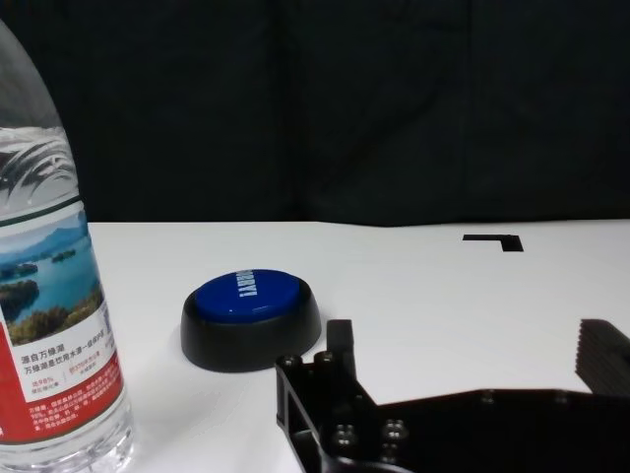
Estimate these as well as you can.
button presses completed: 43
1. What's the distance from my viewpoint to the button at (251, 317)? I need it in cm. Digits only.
33.6
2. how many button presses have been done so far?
43 button presses have been completed.
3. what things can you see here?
a water bottle, a blue and black push button, a white table, a dark curtain, a black tape mark and a black gripper
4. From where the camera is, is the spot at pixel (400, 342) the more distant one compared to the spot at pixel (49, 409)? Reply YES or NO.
YES
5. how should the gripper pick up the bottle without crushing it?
grip it gently around the middle and keep it upright, since the thin sides could dent if squeezed hard.
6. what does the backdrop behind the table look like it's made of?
it looks like dark fabric.
